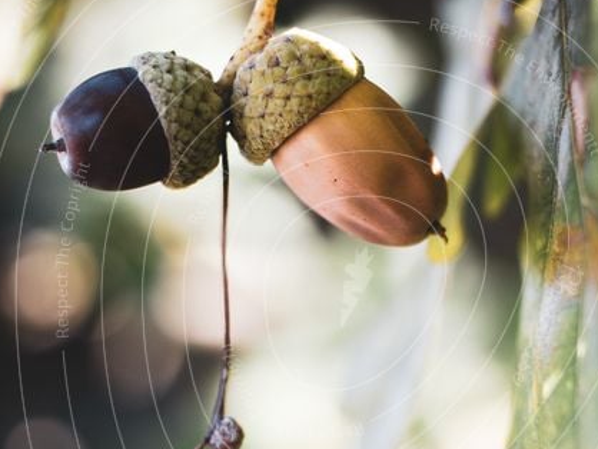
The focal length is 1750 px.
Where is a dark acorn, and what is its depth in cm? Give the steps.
Location: (110, 133)
Edge pixels: (79, 85), (143, 185)
Span in pixels = sqrt((143 - 79)**2 + (185 - 85)**2) = 119 px
Real span ~ 1.3 cm
Depth = focal length * real span / span in pixels = 1750 * 1.3 / 119 = 19.1 cm
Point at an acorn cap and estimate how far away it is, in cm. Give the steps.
Location: (183, 113)
Edge pixels: (166, 53), (202, 176)
Span in pixels = sqrt((202 - 166)**2 + (176 - 53)**2) = 128 px
Real span ~ 1.4 cm
Depth = focal length * real span / span in pixels = 1750 * 1.4 / 128 = 19.1 cm
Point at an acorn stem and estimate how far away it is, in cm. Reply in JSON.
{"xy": [226, 342], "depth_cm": 21.9}
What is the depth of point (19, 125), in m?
0.21
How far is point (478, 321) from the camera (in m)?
0.22
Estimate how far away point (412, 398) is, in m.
0.22
